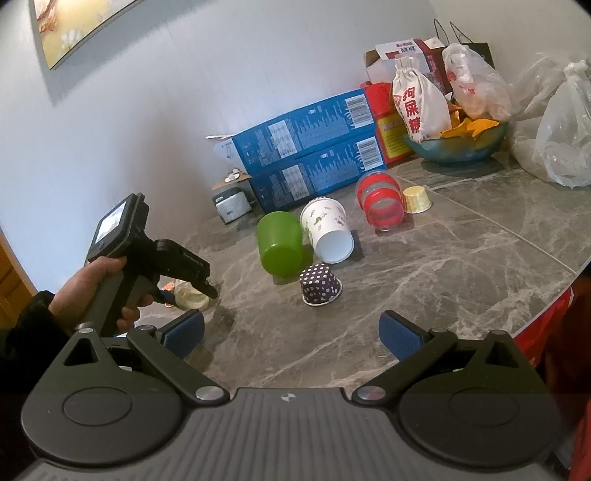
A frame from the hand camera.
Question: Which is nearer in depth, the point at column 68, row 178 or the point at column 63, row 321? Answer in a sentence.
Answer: Between the point at column 68, row 178 and the point at column 63, row 321, the lens is nearest to the point at column 63, row 321.

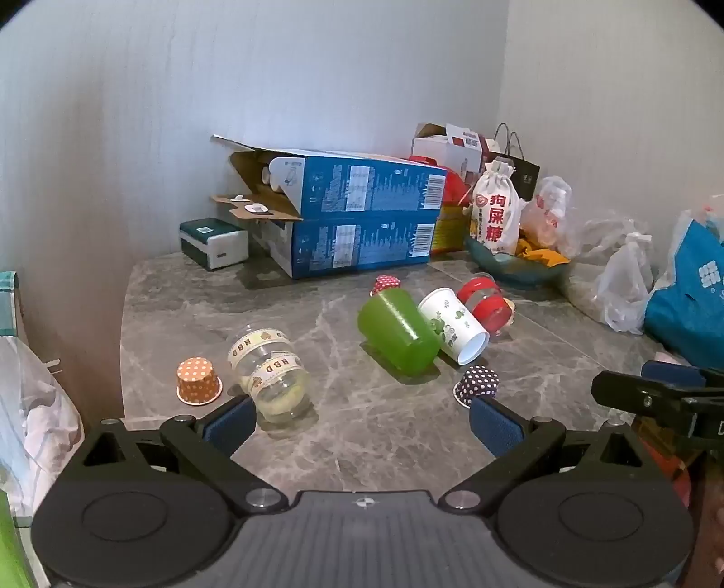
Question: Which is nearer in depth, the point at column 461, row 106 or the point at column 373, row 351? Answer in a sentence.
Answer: Between the point at column 461, row 106 and the point at column 373, row 351, the lens is nearest to the point at column 373, row 351.

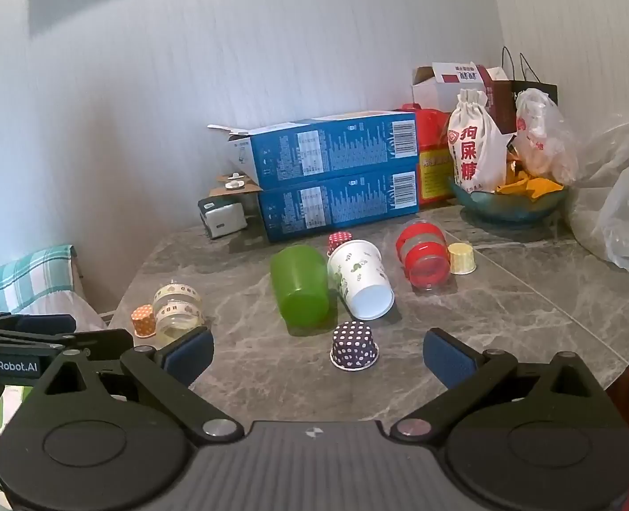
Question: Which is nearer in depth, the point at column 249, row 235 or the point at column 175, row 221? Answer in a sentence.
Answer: Between the point at column 249, row 235 and the point at column 175, row 221, the lens is nearest to the point at column 249, row 235.

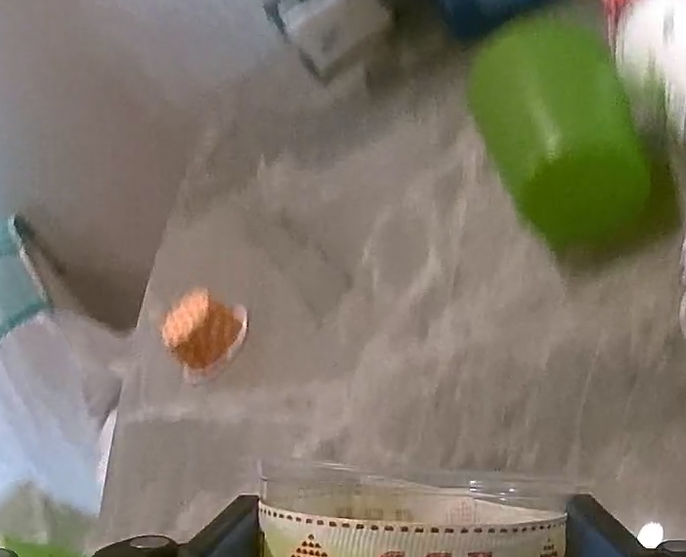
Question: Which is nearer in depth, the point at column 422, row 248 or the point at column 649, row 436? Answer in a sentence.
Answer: Between the point at column 422, row 248 and the point at column 649, row 436, the lens is nearest to the point at column 649, row 436.

